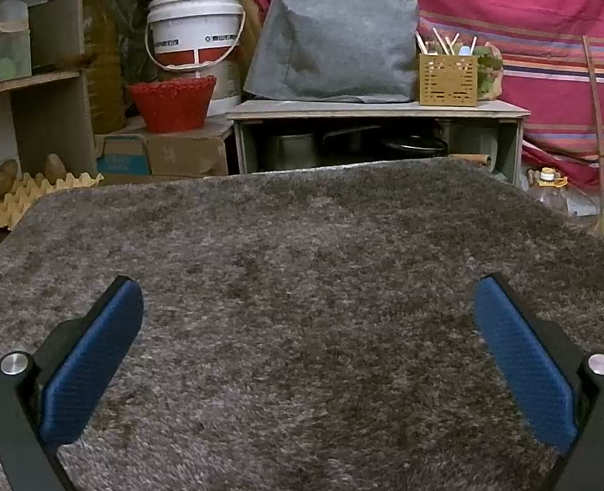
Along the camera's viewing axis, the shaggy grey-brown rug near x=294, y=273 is 38.6 cm out.
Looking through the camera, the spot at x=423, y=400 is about 23.3 cm away.
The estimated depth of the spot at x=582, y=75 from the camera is 116.1 cm.
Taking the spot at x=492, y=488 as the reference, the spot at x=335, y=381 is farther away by 9.1 cm.
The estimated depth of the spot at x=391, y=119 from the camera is 104.4 cm.
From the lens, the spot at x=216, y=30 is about 101.2 cm away.
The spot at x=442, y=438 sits 20.3 cm from the camera.
